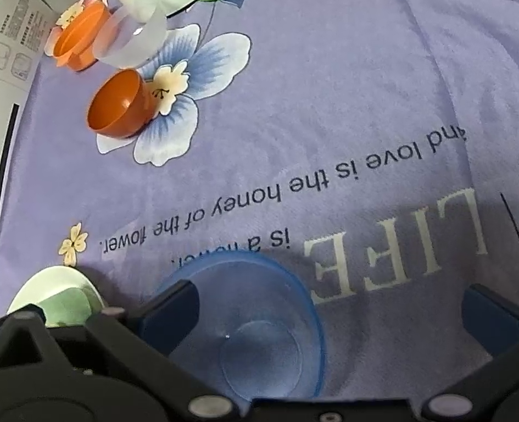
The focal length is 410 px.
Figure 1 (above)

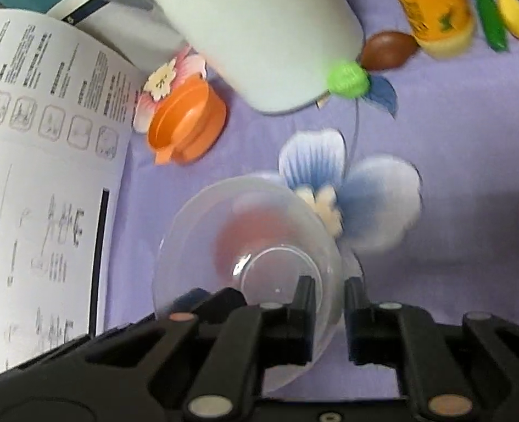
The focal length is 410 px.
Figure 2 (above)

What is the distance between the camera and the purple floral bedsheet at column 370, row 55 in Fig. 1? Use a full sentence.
From the look of it, the purple floral bedsheet at column 370, row 55 in Fig. 1 is 274 mm from the camera.

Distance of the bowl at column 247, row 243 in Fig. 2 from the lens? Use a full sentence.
Looking through the camera, the bowl at column 247, row 243 in Fig. 2 is about 180 mm away.

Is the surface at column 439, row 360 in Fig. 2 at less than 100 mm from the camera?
yep

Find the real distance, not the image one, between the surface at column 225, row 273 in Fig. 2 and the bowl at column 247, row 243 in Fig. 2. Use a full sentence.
Measured in 3D, the distance from the surface at column 225, row 273 in Fig. 2 to the bowl at column 247, row 243 in Fig. 2 is 17 mm.

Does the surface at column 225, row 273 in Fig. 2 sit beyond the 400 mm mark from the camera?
nope

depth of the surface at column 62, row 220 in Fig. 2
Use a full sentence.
The camera is separated from the surface at column 62, row 220 in Fig. 2 by 459 mm.

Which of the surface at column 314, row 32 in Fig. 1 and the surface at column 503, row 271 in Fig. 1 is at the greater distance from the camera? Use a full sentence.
Given the surface at column 314, row 32 in Fig. 1 and the surface at column 503, row 271 in Fig. 1, the farther one from the lens is the surface at column 314, row 32 in Fig. 1.

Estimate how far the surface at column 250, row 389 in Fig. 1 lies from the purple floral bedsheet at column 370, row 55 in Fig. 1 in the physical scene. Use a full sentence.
The vector from the purple floral bedsheet at column 370, row 55 in Fig. 1 to the surface at column 250, row 389 in Fig. 1 has a length of 237 mm.

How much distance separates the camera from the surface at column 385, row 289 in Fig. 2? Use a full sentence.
The estimated depth of the surface at column 385, row 289 in Fig. 2 from the camera is 255 mm.

